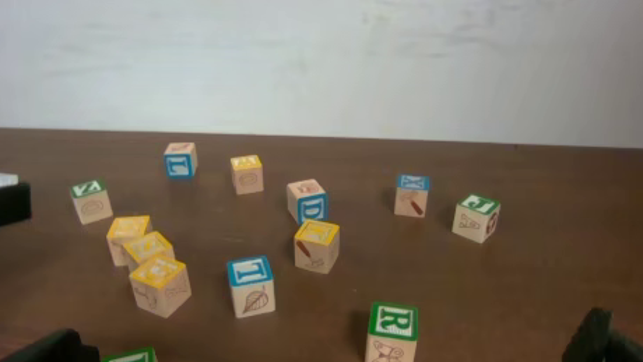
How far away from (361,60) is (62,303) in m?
0.42

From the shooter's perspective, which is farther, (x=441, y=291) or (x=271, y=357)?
(x=441, y=291)

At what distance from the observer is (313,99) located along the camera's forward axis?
0.61 metres

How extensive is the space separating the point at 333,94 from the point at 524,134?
0.26 m

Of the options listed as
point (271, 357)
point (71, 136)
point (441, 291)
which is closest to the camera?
point (271, 357)

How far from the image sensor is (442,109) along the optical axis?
60.2 cm

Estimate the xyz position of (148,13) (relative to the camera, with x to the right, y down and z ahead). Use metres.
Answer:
(-0.217, -0.211, 0.567)

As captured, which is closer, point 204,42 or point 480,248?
point 480,248

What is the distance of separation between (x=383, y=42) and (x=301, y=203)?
0.26 meters

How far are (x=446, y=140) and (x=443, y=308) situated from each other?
32.6cm

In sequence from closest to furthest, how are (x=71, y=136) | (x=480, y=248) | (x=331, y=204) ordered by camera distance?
(x=480, y=248) → (x=331, y=204) → (x=71, y=136)

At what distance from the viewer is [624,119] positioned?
23.29 inches

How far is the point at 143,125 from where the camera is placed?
64.2 centimetres

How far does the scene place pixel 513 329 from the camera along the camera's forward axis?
324mm

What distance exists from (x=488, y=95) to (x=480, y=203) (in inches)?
8.72

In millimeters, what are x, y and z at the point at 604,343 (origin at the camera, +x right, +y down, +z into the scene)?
(51, 29, 82)

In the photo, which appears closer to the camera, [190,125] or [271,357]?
[271,357]

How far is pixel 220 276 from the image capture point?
373 mm

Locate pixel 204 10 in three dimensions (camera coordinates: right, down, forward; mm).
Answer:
(-144, -211, 561)

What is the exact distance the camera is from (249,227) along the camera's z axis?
0.44 meters

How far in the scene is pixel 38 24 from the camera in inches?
22.92

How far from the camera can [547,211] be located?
1.524ft

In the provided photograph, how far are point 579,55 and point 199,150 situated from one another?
486 mm
